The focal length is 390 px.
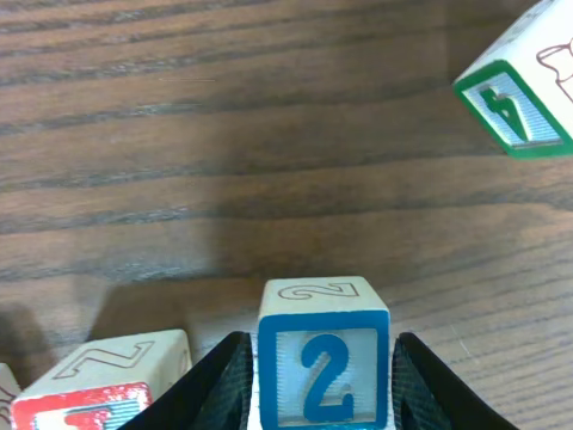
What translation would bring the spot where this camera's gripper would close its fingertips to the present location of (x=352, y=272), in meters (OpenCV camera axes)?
(0.013, -0.016, 0.020)

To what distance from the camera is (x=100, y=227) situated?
11.5cm

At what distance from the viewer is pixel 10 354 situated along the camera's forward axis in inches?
4.65

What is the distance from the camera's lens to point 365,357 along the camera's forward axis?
8.3cm

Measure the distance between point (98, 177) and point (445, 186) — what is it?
0.101 m

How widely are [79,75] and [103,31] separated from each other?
0.014m

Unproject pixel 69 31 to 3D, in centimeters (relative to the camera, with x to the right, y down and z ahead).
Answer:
(-5.9, -5.0, 11.0)

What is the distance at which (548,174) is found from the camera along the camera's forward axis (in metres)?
0.112

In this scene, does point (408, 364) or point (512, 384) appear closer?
point (408, 364)

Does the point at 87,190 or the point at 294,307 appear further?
the point at 87,190

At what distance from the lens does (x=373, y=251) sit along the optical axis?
4.51 inches

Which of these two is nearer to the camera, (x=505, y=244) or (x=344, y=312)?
(x=344, y=312)

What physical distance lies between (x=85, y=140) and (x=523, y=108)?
0.115m

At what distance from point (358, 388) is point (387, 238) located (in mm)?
46

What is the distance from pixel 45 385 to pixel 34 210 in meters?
0.048

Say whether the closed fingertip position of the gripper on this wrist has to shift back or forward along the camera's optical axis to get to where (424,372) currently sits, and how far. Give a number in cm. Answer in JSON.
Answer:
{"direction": "back", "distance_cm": 2.5}

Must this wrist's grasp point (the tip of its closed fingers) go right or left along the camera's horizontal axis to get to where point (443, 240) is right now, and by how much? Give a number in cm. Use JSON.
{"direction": "right", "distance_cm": 4.1}

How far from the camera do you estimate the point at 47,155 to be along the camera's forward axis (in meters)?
0.113

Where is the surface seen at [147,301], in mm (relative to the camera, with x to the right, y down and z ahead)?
(-40, 25, 116)

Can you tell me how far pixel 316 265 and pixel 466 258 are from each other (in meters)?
0.046

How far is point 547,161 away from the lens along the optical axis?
4.39 inches

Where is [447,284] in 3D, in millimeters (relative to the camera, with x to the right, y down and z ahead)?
(50, 22, 115)

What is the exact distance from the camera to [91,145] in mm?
113

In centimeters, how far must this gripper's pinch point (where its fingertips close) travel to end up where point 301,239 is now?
3.3

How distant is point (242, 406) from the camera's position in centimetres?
9.0
